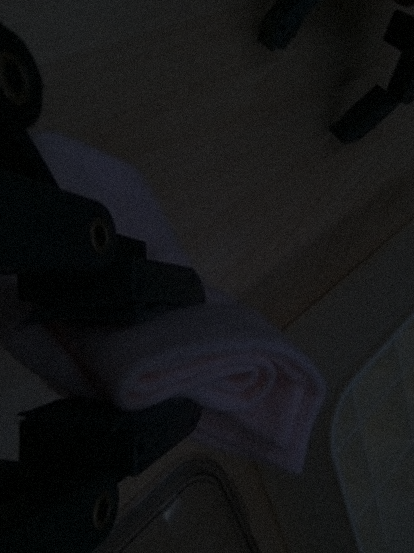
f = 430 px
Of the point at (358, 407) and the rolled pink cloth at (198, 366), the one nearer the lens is the rolled pink cloth at (198, 366).
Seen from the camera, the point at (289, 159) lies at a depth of 0.282 m.
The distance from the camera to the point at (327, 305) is 0.288 m.
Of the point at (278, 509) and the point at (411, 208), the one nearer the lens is the point at (278, 509).
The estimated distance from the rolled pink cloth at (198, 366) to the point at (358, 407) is 0.228 m.
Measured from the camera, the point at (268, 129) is 0.267 m away.
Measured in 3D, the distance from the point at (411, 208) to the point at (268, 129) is 0.196 m.
